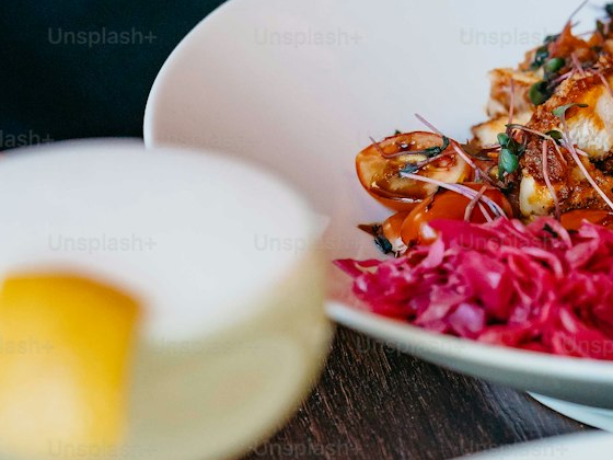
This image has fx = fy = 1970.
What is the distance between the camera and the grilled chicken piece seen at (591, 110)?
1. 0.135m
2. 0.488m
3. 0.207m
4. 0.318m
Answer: 2
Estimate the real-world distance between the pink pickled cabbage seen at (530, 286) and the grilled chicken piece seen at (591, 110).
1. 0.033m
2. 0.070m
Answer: 2
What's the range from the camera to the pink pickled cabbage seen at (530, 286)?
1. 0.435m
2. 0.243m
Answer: 1
